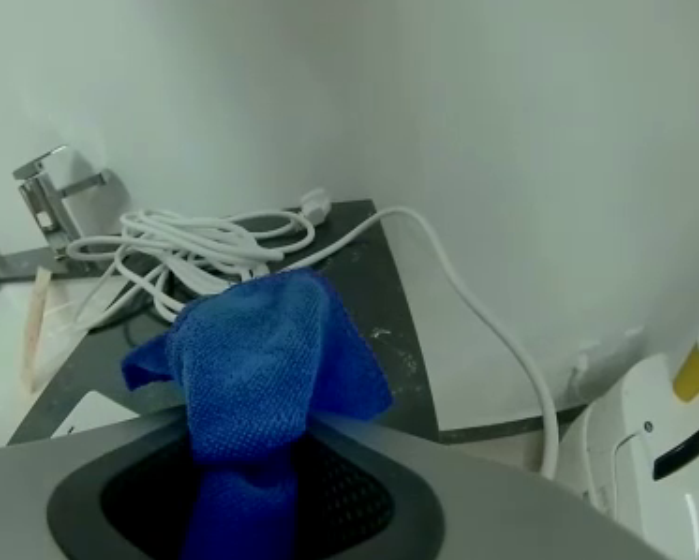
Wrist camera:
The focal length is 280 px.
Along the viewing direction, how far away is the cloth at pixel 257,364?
Roughly 8.3 centimetres from the viewpoint.
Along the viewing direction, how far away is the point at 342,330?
Roughly 11.4 centimetres from the viewpoint.
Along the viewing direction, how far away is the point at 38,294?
Roughly 30.5 centimetres from the viewpoint.
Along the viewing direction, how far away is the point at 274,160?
Roughly 37.6 centimetres from the viewpoint.
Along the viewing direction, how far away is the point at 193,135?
Roughly 34.0 centimetres from the viewpoint.
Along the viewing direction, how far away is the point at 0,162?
Roughly 28.1 centimetres from the viewpoint.
